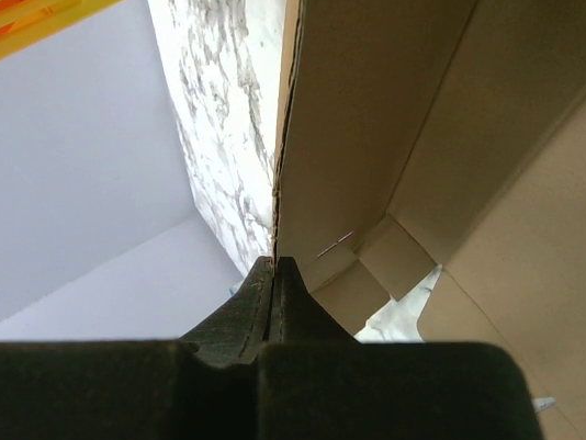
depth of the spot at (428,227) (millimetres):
253
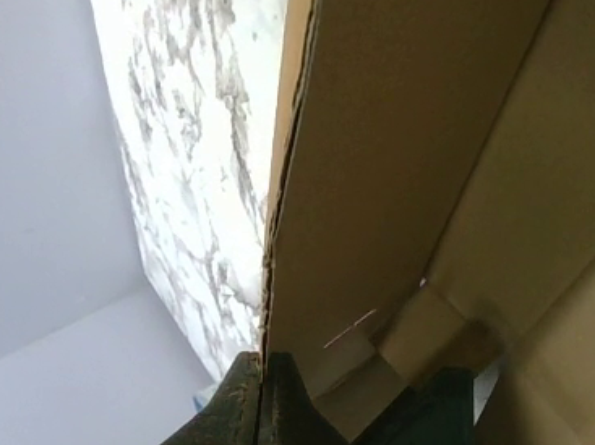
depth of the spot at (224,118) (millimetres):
420
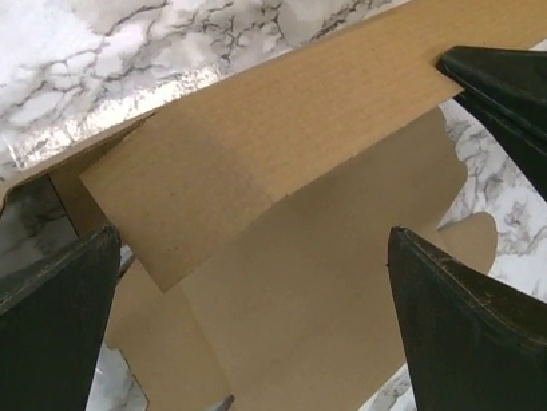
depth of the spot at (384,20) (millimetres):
203
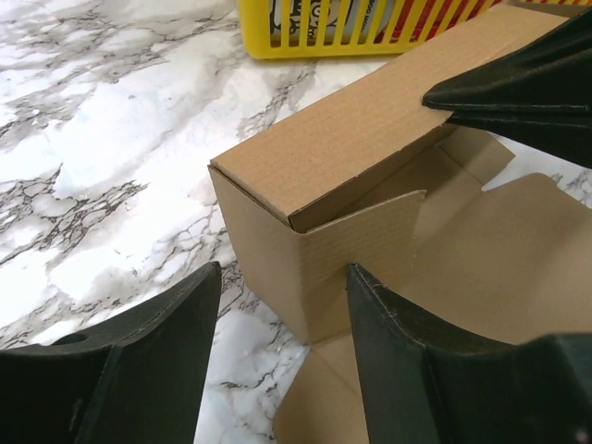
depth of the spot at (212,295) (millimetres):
133
